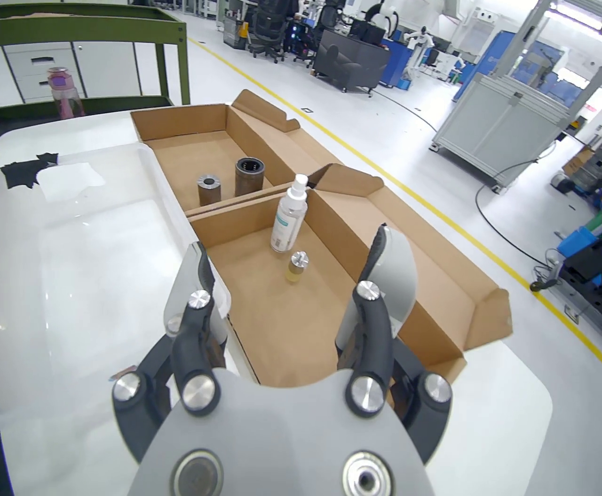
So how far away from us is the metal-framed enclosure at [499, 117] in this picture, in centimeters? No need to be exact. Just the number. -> 216
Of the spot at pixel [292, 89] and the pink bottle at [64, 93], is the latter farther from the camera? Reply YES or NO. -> NO.
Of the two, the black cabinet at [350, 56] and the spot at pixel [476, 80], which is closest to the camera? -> spot at pixel [476, 80]
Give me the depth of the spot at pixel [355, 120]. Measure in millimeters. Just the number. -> 2723
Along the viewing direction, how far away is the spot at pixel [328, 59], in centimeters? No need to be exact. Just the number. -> 337
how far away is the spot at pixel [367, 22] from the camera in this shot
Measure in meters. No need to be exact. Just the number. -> 3.05
